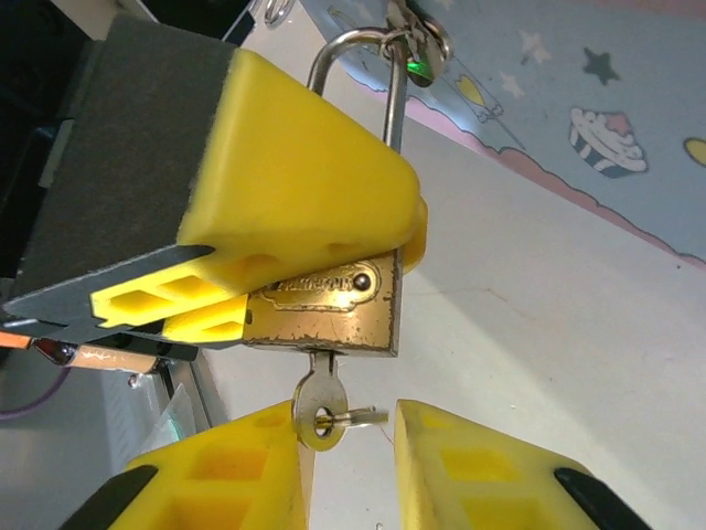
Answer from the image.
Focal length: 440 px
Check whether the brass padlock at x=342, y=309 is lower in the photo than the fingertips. No.
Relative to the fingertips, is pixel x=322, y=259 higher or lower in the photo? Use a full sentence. In the photo, pixel x=322, y=259 appears higher than the fingertips.
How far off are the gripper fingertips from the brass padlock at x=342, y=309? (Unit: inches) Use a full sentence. The distance separating the brass padlock at x=342, y=309 from the fingertips is 1.2 inches.
